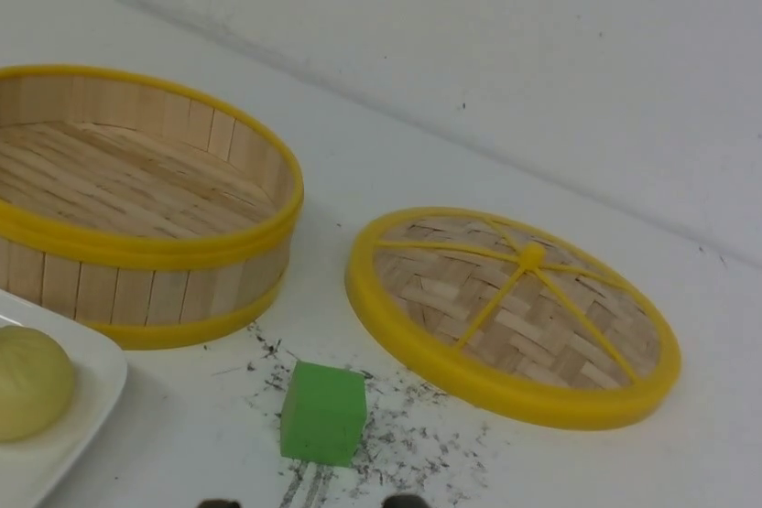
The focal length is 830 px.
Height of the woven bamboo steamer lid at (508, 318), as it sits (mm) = 41
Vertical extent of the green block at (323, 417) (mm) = 35
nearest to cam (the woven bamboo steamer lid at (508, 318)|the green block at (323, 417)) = green block
